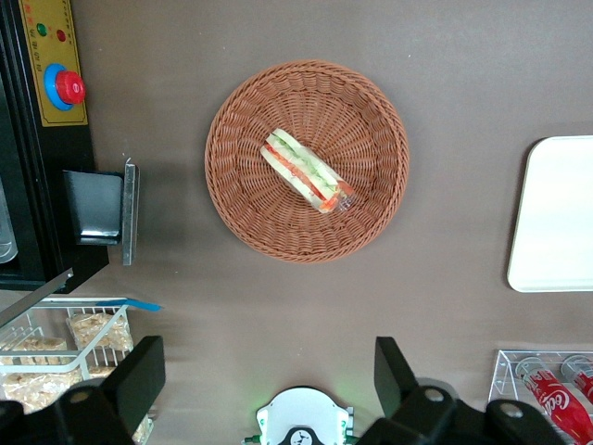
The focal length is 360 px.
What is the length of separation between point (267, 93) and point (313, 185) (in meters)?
0.156

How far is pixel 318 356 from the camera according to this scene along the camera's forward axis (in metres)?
0.698

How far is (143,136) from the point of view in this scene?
564mm

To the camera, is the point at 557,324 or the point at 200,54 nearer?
the point at 200,54

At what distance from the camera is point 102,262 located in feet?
1.988

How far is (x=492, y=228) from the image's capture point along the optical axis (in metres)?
0.598

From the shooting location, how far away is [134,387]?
121 millimetres

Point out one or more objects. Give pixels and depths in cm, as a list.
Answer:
- sandwich [307,171]: 47.6 cm
- cream tray [557,218]: 58.4 cm
- round reddish-brown wicker basket [371,213]: 55.6 cm

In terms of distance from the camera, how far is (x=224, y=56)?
521 mm

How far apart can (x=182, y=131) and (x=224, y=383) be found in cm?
49.7

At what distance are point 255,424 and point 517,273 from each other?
0.600 meters

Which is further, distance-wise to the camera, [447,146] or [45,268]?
[447,146]

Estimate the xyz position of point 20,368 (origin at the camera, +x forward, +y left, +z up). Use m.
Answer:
(0.505, 0.392, -0.199)

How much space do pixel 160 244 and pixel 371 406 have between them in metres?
0.527

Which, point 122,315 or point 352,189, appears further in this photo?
point 122,315

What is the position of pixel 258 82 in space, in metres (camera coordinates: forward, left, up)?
(0.481, 0.055, 0.193)

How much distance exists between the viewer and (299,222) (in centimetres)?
59.0

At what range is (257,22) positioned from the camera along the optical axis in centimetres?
50.5
